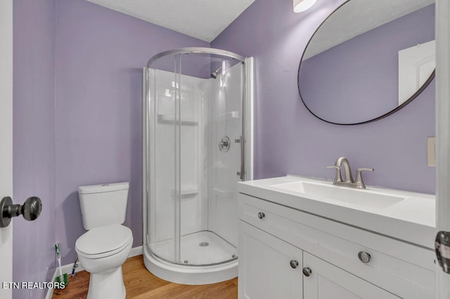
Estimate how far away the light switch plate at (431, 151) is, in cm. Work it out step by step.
Opposite edges: (431, 136), (431, 166)
Actual span ≈ 13.4 cm
Span in the image = 166 - 136 = 30 px
Focal length ≈ 210 px
Depth = focal length × actual span / span in the image = 210 × 13.4 / 30 = 93.8 cm
